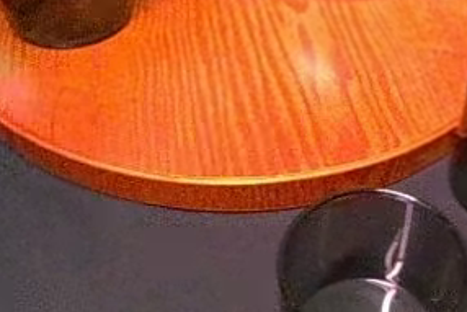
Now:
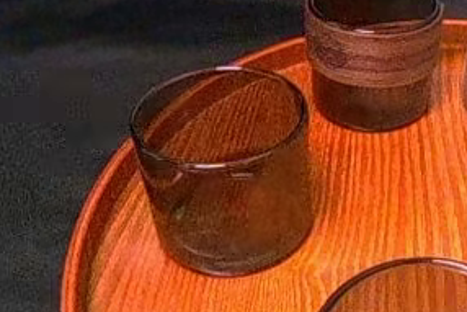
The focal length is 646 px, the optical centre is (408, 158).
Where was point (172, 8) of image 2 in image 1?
out of view
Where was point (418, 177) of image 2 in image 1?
out of view
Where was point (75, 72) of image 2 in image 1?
out of view
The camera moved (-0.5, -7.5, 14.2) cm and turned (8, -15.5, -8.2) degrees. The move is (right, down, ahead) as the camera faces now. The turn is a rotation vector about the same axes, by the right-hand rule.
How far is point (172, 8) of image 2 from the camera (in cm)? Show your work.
In image 1: out of view, so can't triangulate
Depth: about 44.7 cm
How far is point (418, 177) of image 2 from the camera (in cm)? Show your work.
In image 1: out of view, so can't triangulate
Depth: about 31.3 cm
